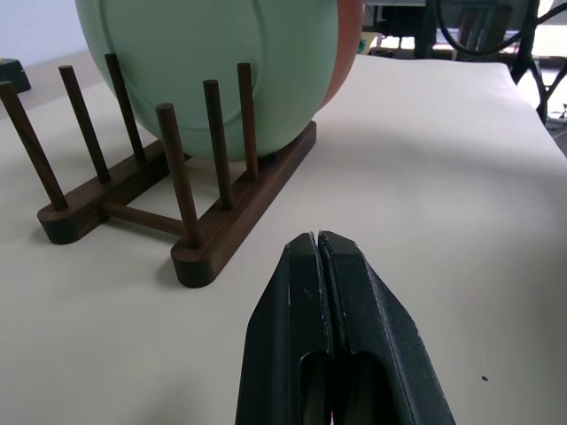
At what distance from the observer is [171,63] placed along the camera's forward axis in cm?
23.0

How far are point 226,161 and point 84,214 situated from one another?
0.104 metres

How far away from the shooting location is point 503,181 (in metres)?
0.281

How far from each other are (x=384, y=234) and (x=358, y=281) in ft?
0.535

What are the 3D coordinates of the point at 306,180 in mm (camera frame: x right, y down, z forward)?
(18, -28, 286)

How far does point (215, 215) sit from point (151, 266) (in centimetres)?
4.8

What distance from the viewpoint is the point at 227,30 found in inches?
8.01

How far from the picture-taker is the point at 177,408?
5.38 inches

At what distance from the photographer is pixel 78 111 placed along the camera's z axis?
220mm

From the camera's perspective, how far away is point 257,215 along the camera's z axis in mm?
237

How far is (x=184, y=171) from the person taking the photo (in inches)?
6.62

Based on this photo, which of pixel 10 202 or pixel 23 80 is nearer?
pixel 10 202

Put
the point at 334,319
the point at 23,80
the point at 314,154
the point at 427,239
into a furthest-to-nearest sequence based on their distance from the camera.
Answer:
the point at 23,80 → the point at 314,154 → the point at 427,239 → the point at 334,319

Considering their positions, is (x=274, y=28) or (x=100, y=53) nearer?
(x=274, y=28)

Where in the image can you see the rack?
(176,204)

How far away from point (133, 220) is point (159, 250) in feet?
0.096

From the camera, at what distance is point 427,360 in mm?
61

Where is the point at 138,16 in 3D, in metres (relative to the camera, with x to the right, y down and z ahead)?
(-0.093, -0.126, 0.220)
